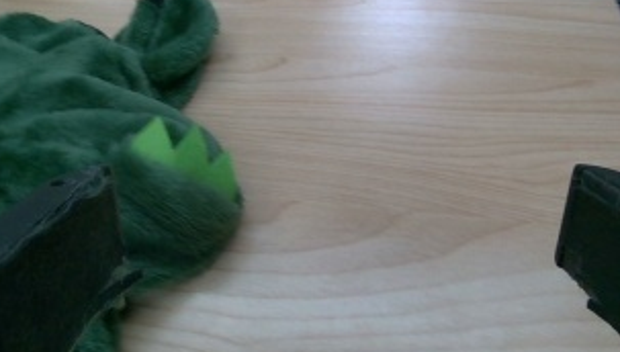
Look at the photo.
Operator: Tell which is farther away: pixel (156, 248) or pixel (500, 213).
Robot: pixel (500, 213)
Operator: nearer the camera? pixel (234, 281) or pixel (357, 107)
Robot: pixel (234, 281)
Operator: How far is pixel (176, 125) to pixel (357, 107)? Answer in cm.
Robot: 10.7
Operator: How far into the scene is pixel (176, 125), counting from the camera? Answer in cm.
Robot: 17.6
Operator: Let me know whether pixel (355, 215) is farther from the camera than 10 centimeters.
Robot: Yes.
Operator: Find the depth of pixel (97, 113). Answer in cm.
Robot: 18.3
Operator: What is the direct line distance between pixel (97, 113) and pixel (355, 215)? Answer in cm.
Robot: 12.2
